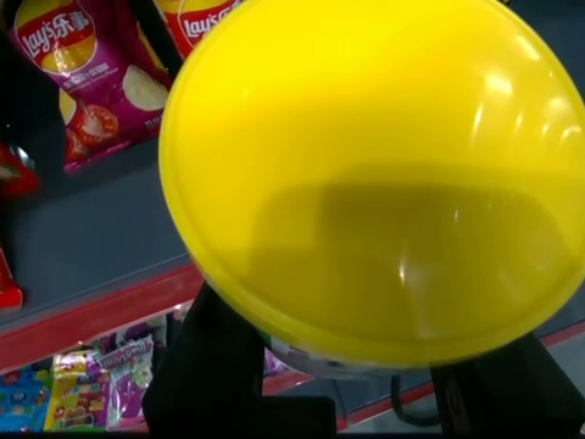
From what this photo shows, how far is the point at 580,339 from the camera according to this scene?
3.368ft

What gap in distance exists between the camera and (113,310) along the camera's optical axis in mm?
354

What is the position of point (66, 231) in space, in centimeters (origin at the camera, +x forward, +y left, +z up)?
(40.2, 22.6, -1.2)

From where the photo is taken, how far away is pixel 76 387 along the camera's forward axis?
0.714m

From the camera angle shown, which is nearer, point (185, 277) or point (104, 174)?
point (185, 277)

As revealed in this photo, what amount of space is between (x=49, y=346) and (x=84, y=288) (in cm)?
6.7

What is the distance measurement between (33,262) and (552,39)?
22.49 inches

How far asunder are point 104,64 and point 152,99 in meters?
0.054

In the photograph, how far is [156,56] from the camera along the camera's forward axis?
0.452 m

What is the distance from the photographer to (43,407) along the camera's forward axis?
70.2cm

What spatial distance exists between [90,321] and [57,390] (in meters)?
0.482

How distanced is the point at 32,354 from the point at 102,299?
0.091 meters

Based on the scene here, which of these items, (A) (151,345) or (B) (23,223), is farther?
(A) (151,345)

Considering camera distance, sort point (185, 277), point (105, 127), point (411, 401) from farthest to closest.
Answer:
point (411, 401) → point (105, 127) → point (185, 277)

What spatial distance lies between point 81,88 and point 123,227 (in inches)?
5.79

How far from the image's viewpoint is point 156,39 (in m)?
0.472

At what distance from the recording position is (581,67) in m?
0.370

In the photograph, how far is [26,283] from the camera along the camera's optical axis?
37.4cm

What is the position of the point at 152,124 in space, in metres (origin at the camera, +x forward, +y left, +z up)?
(0.442, 0.153, 0.103)

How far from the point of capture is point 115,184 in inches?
16.75

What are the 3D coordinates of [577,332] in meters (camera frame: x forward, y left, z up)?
(1.005, -0.748, -0.297)

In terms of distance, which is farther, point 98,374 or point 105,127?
point 98,374

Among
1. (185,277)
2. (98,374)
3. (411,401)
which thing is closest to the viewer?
(185,277)
